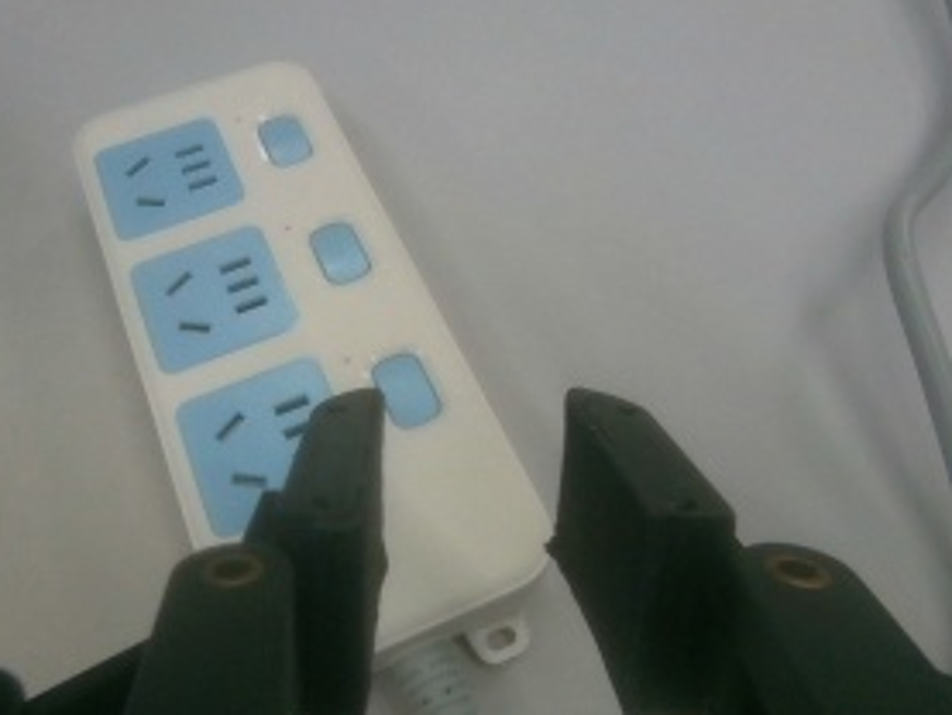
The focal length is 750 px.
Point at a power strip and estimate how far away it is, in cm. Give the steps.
Location: (280, 314)
Edges: (169, 459), (443, 316)
Apparent size = √((443 − 169)² + (459 − 316)²) = 309 px
Actual size ≈ 7.1 cm
Depth = focal length × actual size ÷ apparent size = 750 × 7.1 ÷ 309 = 17.2 cm
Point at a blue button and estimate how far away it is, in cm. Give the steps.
Location: (400, 376)
Edges: (390, 357), (422, 422)
Apparent size = √((422 − 390)² + (422 − 357)²) = 72 px
Actual size ≈ 1.7 cm
Depth = focal length × actual size ÷ apparent size = 750 × 1.7 ÷ 72 = 17.7 cm
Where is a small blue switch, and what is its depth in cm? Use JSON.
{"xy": [335, 242], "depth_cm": 18.8}
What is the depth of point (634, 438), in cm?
8.8
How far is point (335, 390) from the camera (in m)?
0.170
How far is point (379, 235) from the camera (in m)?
0.190
